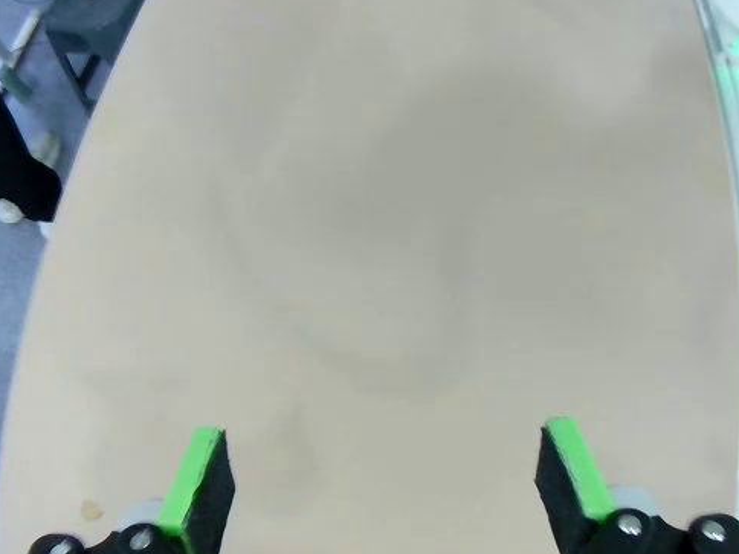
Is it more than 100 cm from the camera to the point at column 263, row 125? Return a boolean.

false

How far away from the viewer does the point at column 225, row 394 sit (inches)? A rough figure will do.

approximately 15 in

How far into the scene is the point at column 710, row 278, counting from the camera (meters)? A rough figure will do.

approximately 0.40 m

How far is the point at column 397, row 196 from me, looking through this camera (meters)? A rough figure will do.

approximately 0.43 m

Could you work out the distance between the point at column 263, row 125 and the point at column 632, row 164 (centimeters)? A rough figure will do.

approximately 32 cm

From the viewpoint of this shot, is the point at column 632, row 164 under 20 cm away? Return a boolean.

false

